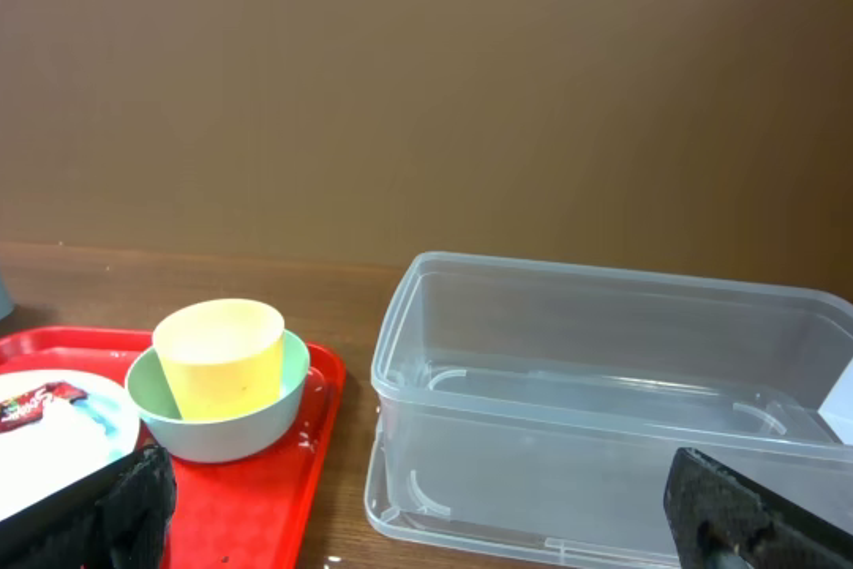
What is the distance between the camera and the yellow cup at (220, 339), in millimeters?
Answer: about 318 millimeters
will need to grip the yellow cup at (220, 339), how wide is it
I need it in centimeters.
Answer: about 6.7 centimeters
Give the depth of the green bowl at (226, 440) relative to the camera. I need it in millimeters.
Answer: about 310 millimeters
